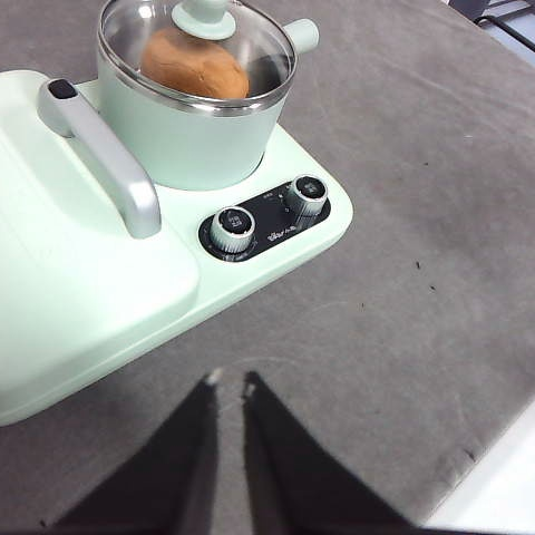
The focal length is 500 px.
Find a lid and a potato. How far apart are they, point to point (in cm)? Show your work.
Lid: pixel (243, 36), depth: about 41.9 cm
Potato: pixel (194, 66), depth: about 39.5 cm
Gap in the image plane: about 5.2 cm
Depth gap = 41.9 - 39.5 = 2.4 cm
Straight-line distance = sqrt(gap in the image plane^2 + depth gap^2) = sqrt(5.2^2 + 2.4^2) = 5.7 cm
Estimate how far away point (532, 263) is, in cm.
55.2
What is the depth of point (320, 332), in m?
0.44
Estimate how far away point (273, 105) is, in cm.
38.9
